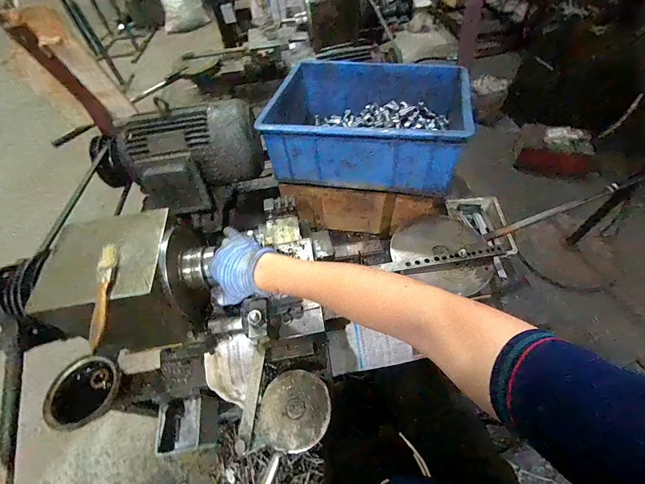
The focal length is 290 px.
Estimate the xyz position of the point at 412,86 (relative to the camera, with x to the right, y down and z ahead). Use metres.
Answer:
(0.218, -0.376, 0.711)

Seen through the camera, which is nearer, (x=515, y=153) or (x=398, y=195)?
(x=398, y=195)

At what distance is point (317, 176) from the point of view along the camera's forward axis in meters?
0.647

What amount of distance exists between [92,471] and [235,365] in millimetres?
1074

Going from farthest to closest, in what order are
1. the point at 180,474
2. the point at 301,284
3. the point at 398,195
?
the point at 180,474 > the point at 398,195 > the point at 301,284

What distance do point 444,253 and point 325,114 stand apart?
50.0 centimetres

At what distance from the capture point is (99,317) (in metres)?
0.374

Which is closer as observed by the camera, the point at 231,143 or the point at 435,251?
the point at 435,251

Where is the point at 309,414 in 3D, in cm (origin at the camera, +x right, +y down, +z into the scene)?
(-1.8, 24.0, 41.0)

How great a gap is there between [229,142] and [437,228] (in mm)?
491

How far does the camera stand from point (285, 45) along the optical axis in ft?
3.900

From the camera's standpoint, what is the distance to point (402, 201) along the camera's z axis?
655 millimetres

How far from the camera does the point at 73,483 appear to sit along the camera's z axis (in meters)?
1.137

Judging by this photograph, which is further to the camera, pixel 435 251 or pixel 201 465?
pixel 201 465

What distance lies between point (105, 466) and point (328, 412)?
4.255 feet

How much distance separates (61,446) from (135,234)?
1.300 m

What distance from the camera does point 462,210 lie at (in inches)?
30.61

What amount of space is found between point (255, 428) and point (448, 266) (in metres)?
0.412

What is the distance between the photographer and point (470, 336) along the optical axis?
0.793 feet

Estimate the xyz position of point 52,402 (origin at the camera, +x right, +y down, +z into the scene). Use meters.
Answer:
(-0.513, 0.306, 0.560)

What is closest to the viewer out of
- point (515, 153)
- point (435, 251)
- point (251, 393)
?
point (251, 393)

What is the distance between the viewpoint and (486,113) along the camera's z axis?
221.0 centimetres

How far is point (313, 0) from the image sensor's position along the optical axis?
1.074 m
